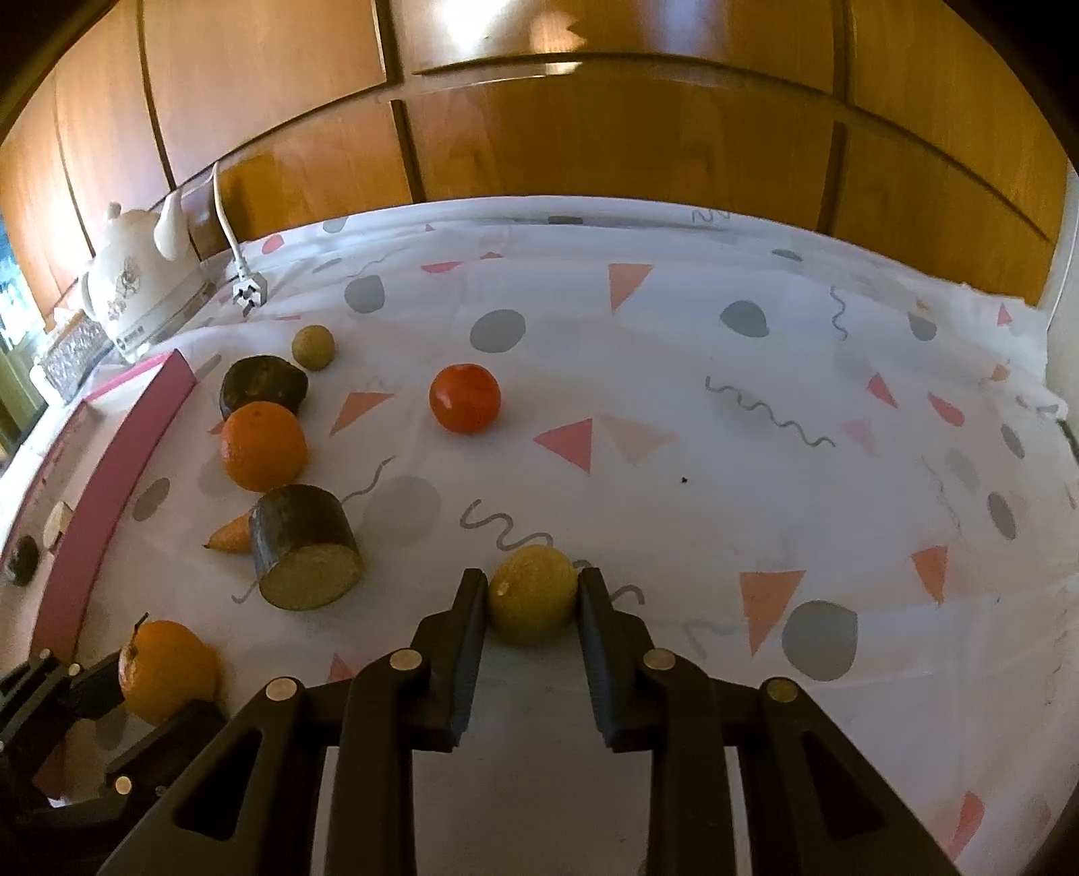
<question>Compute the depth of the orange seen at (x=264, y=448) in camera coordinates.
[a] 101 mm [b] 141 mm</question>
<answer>b</answer>
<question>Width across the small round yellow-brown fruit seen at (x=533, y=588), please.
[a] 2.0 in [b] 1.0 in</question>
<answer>b</answer>
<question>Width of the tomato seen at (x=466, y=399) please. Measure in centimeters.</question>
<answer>2.9 cm</answer>
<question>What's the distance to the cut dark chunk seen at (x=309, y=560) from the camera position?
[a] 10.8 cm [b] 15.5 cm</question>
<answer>a</answer>
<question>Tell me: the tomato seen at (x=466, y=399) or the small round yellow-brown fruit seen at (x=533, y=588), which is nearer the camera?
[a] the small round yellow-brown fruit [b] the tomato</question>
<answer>a</answer>
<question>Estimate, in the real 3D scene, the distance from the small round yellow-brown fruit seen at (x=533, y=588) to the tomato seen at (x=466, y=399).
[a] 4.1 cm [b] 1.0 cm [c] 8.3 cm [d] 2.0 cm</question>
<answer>c</answer>
